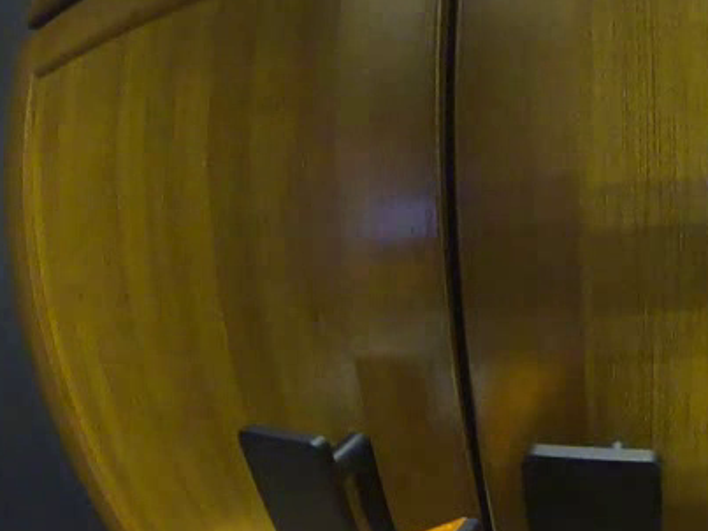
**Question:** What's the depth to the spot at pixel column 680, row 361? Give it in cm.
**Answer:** It's 11.3 cm away.

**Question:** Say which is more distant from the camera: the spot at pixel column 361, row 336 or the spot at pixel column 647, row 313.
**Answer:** Farther: the spot at pixel column 361, row 336

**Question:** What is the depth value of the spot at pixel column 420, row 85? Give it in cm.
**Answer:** 13.8 cm, roughly.

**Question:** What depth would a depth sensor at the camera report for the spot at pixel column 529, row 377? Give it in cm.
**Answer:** The depth is 13.6 cm.

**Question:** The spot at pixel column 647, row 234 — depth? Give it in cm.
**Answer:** It's 11.3 cm away.

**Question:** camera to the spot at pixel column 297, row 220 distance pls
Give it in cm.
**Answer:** Roughly 16.6 cm from the viewpoint.

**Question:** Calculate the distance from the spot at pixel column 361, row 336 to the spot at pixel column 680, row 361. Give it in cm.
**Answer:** That's roughly 8.9 cm.

